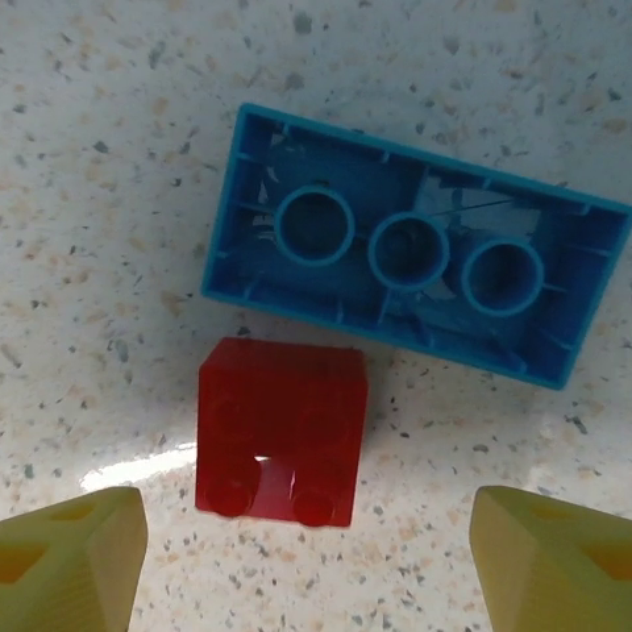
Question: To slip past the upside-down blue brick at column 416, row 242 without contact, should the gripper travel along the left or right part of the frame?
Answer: left

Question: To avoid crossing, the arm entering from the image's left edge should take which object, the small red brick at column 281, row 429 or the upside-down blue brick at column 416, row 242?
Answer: the small red brick

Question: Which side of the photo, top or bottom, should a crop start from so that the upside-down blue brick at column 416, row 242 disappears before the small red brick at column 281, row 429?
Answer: top

